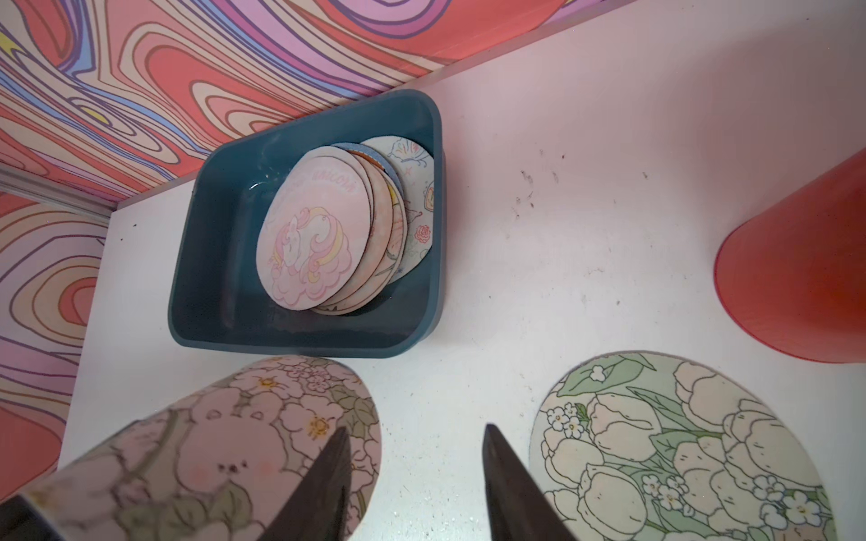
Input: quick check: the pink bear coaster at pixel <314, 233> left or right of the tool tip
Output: left
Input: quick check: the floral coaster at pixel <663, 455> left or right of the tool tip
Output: right
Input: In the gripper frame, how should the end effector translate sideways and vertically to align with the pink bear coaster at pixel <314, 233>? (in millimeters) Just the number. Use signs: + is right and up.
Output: [-127, -37]
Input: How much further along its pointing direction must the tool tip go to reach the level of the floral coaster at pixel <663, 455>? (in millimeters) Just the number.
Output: 86
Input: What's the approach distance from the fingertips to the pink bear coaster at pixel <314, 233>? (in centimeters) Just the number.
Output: 27.5
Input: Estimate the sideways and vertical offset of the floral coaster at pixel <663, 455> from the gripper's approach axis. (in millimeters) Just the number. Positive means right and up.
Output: [185, -133]
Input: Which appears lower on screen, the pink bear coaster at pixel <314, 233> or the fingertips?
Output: the fingertips
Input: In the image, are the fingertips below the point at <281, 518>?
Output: no
